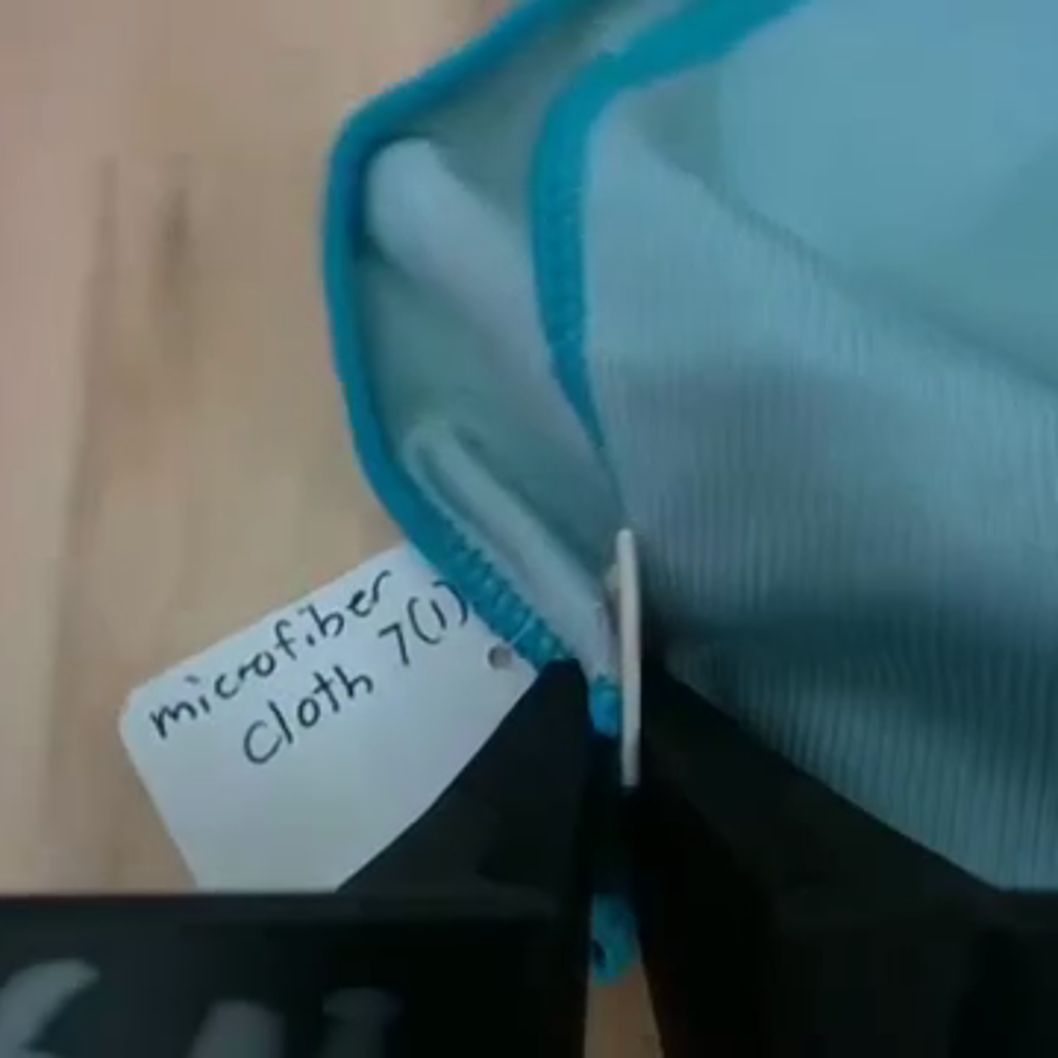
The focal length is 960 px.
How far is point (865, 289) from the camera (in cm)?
10.9
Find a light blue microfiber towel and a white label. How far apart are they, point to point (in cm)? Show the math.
Light blue microfiber towel: at (900, 295), depth ≈ 11.1 cm
White label: at (301, 736), depth ≈ 10.9 cm
Gap in the image plane ≈ 8.7 cm
Depth gap = 11.1 - 10.9 = 0.2 cm
Straight-line distance = sqrt(gap in the image plane^2 + depth gap^2) = sqrt(8.7^2 + 0.2^2) = 8.7 cm
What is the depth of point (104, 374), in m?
0.119
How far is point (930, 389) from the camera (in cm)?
10.0
